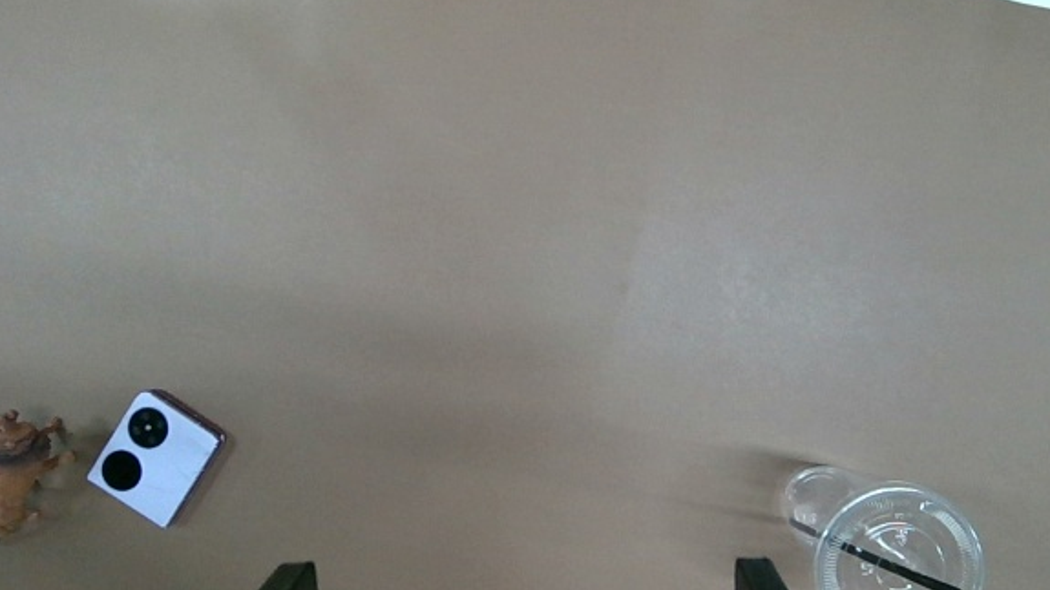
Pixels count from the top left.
- Before I pick it up, is the phone at (157, 455) wider than 5 inches? Reply YES or NO.
- NO.
- distance from camera to the lion statue at (11, 474) (inches)?
- ~20.4 inches.
- From this vantage point, how far off is the phone at (157, 455) (inches)?
- ~21.4 inches.
